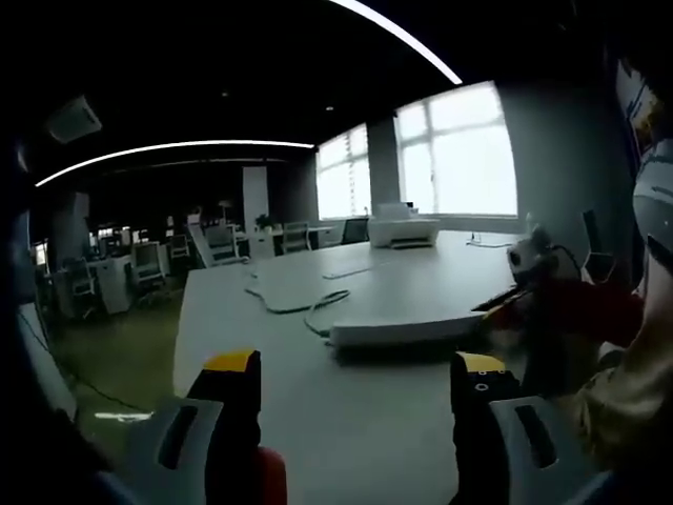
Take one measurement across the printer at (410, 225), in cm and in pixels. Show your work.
True size ≈ 43.8 cm
Edges: (368, 225), (439, 225)
Size in pixels = 439 - 368 = 71 px
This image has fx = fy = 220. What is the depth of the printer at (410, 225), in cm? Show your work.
Distance = focal length * true size / size in pixels = 220 * 43.8 / 71 = 135.7 cm
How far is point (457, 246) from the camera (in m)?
1.142
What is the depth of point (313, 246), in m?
3.907
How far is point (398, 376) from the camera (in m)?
0.236
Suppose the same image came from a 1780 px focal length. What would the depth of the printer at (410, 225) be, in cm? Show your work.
Distance = focal length * true size / size in pixels = 1780 * 43.8 / 71 = 1098.1 cm
